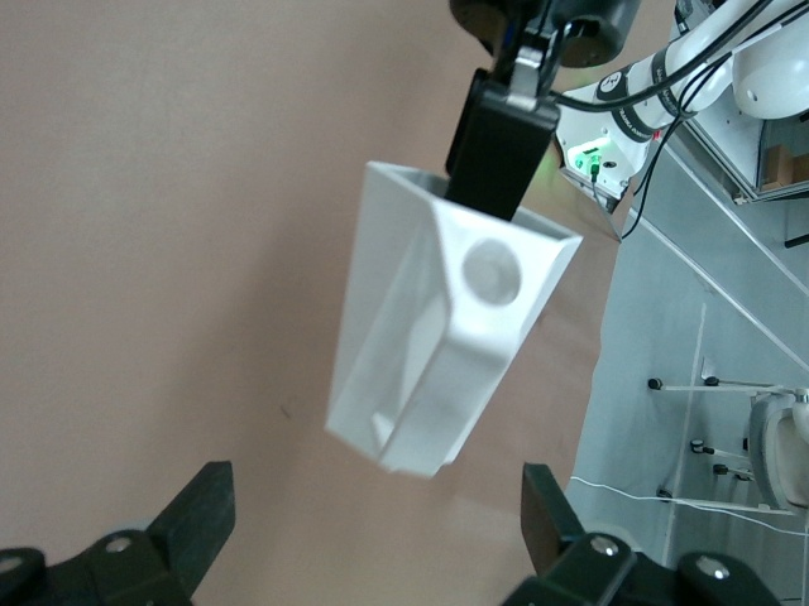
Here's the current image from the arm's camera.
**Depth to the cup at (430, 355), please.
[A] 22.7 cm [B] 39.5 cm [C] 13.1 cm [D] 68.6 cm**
[A] 22.7 cm

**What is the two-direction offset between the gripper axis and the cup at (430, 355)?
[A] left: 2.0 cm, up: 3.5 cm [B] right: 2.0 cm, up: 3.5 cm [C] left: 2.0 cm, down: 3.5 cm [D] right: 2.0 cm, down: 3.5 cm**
[B] right: 2.0 cm, up: 3.5 cm

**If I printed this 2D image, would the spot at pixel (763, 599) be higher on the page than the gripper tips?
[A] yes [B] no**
[B] no

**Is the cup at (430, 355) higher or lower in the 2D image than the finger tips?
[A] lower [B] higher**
[B] higher

